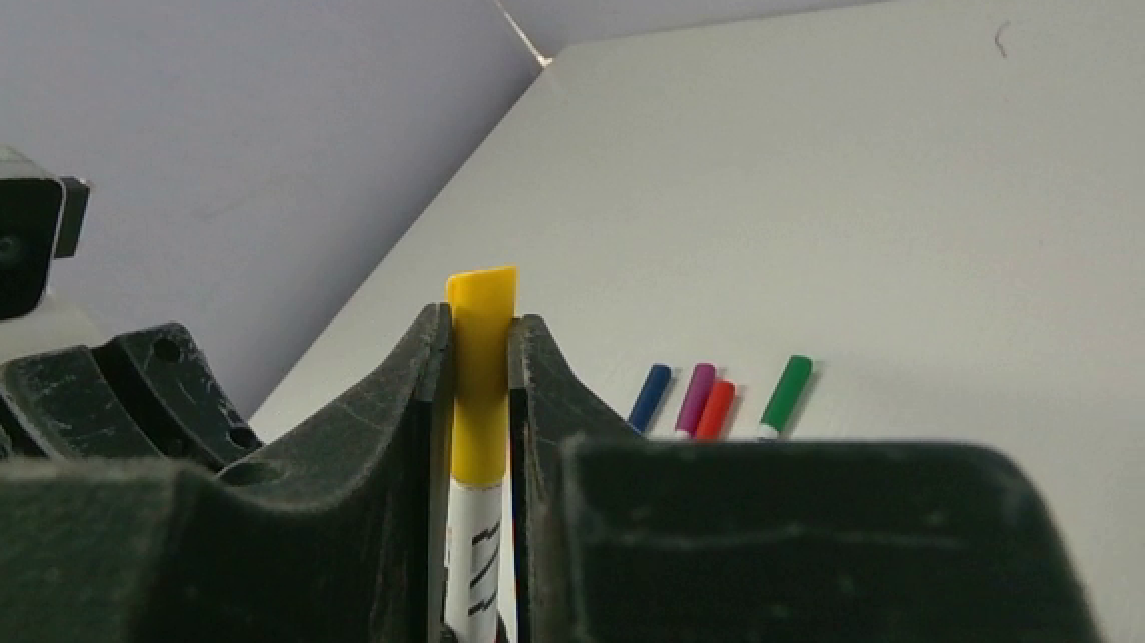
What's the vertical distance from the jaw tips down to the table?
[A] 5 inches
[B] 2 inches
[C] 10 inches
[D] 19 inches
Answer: [C] 10 inches
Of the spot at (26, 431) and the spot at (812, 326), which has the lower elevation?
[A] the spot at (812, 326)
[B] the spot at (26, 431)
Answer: [A] the spot at (812, 326)
